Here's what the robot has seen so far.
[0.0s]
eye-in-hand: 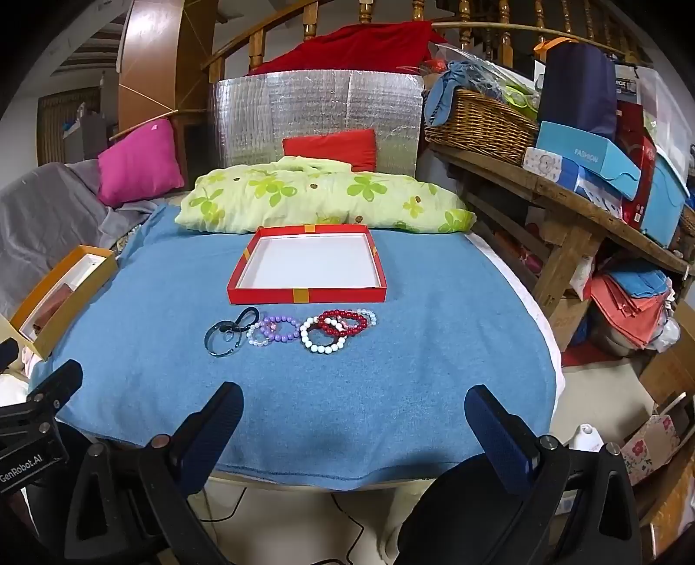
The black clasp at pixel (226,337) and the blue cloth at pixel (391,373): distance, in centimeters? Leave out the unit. 25.0
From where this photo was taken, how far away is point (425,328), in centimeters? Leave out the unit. 40.1
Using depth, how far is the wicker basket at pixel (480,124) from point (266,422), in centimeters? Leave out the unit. 96.0
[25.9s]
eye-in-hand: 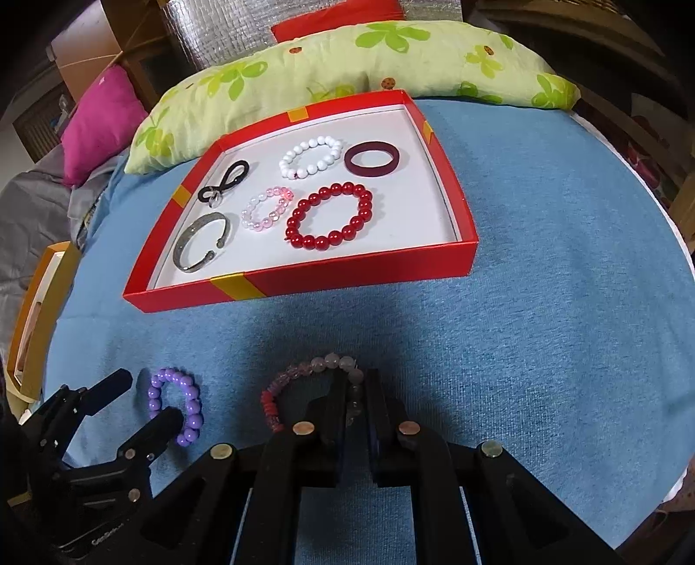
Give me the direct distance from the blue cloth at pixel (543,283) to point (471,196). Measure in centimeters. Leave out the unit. 8.8
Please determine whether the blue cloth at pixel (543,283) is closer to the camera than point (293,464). no
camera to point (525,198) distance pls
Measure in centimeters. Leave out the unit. 16.8
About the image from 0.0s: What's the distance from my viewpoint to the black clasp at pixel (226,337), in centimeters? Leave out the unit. 37.5
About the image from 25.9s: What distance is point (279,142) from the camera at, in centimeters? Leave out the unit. 27.4
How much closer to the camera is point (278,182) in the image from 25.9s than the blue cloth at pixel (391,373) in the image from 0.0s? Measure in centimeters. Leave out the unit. 12.2
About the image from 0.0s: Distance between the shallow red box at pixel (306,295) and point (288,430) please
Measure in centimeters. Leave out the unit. 21.3
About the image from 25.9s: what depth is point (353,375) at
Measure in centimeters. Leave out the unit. 12.5
